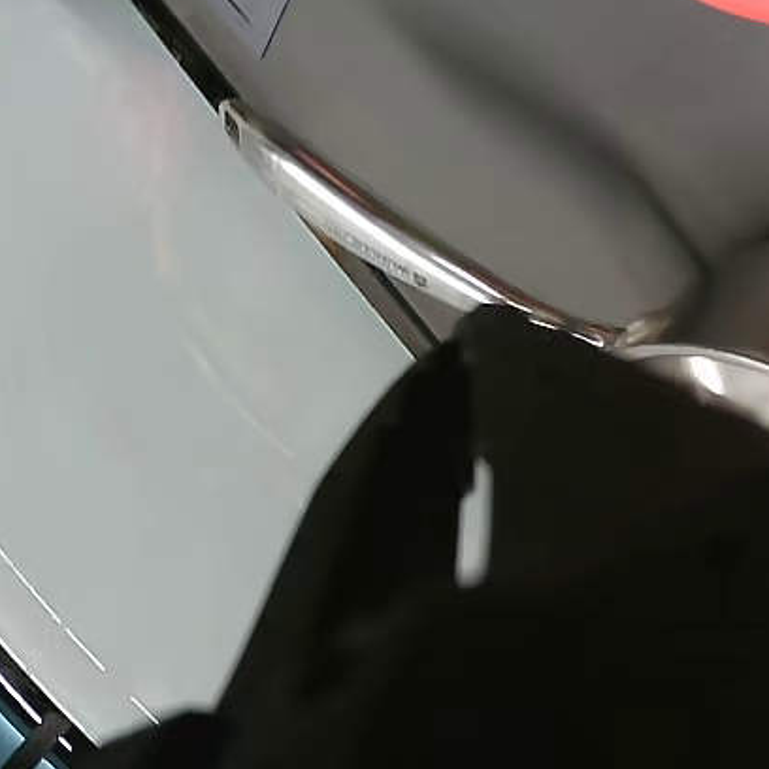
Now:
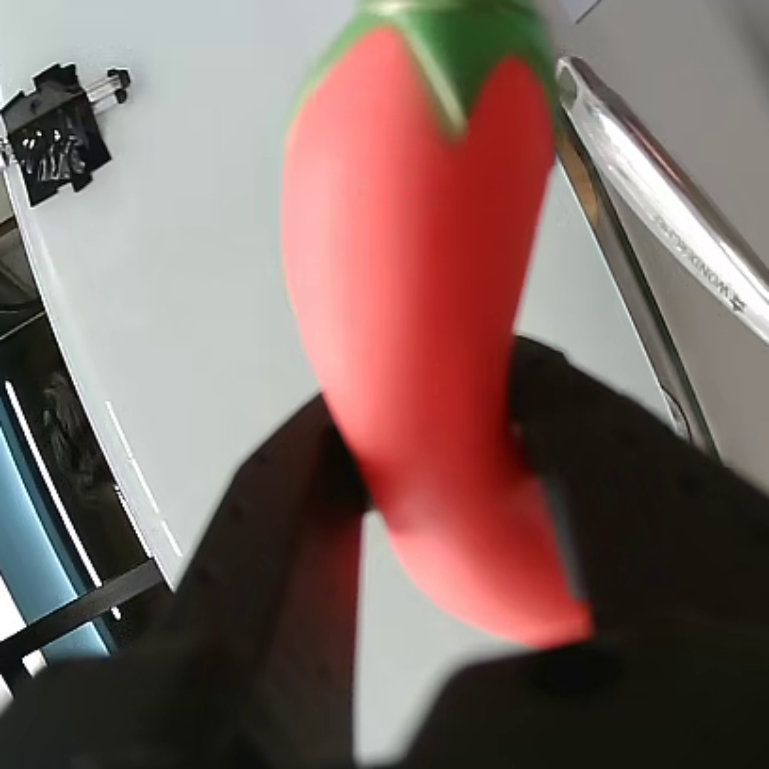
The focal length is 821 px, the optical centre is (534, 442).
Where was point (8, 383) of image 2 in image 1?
out of view
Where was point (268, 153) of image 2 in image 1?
[19, 271]
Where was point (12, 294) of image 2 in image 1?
out of view
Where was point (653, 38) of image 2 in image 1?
[323, 55]
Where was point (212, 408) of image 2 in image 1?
[31, 517]
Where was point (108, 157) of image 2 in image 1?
out of view
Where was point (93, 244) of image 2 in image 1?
out of view
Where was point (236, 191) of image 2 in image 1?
[0, 314]
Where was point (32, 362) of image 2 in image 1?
out of view
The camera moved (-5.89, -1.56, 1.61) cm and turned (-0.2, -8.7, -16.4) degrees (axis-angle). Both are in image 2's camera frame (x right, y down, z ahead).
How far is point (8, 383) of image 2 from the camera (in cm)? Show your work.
Same point in image 1: out of view, so can't triangulate
Depth by eye ~ 263.0 cm
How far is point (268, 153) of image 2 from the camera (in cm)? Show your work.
Same point in image 1: (19, 271)
Lens distortion: too large to triangulate
Depth by eye ~ 46.2 cm
